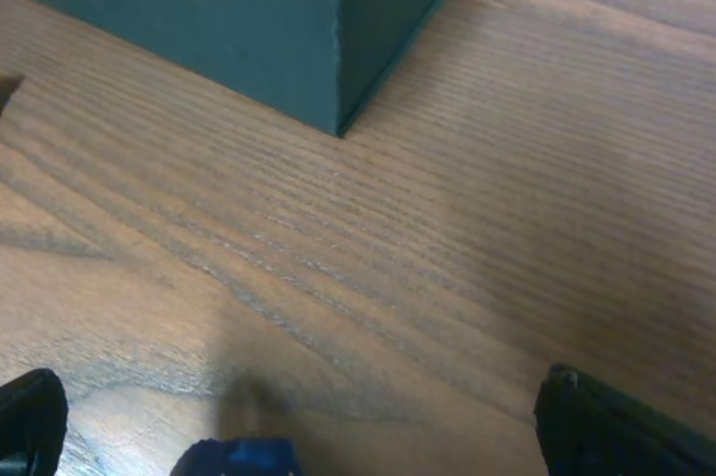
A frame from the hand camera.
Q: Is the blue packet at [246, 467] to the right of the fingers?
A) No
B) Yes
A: A
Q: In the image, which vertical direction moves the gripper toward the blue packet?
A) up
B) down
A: B
